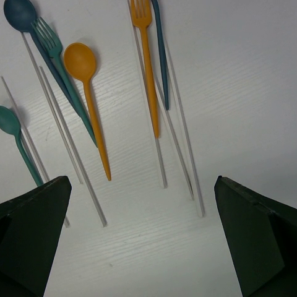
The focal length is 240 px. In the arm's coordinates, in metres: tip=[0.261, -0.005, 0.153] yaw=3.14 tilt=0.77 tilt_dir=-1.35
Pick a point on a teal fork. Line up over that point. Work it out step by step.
Teal fork: pixel (50, 40)
Where the gripper would land: (170, 150)
Error right in the image ~ -0.156 m
Error up in the image ~ 0.143 m
Image right, in the arm's axes = (cos(yaw), sin(yaw)) = (cos(3.14), sin(3.14)) = (-1.000, 0.002)
Image up, in the arm's axes = (-sin(yaw), cos(yaw)) = (-0.002, -1.000)
Move = error right * image right + error up * image up = -0.156 * (-1.000, 0.002) + 0.143 * (-0.002, -1.000) = (0.156, -0.143) m
New position = tip + move = (0.261, -0.005) + (0.156, -0.143) = (0.417, -0.148) m
Length of the move = sqrt(0.156**2 + (-0.143)**2) = 0.212 m
Already lined up (within 0.02 m)? 0.212 >= 0.02, so no
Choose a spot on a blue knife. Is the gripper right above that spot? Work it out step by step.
Blue knife: pixel (162, 55)
Where the gripper would land: (170, 150)
Error right in the image ~ -0.009 m
Error up in the image ~ 0.112 m
Image right, in the arm's axes = (cos(yaw), sin(yaw)) = (cos(3.14), sin(3.14)) = (-1.000, 0.002)
Image up, in the arm's axes = (-sin(yaw), cos(yaw)) = (-0.002, -1.000)
Move = error right * image right + error up * image up = -0.009 * (-1.000, 0.002) + 0.112 * (-0.002, -1.000) = (0.009, -0.112) m
New position = tip + move = (0.261, -0.005) + (0.009, -0.112) = (0.270, -0.117) m
Length of the move = sqrt(0.009**2 + (-0.112)**2) = 0.112 m
Lined up (within 0.02 m)? 0.112 >= 0.02, so no
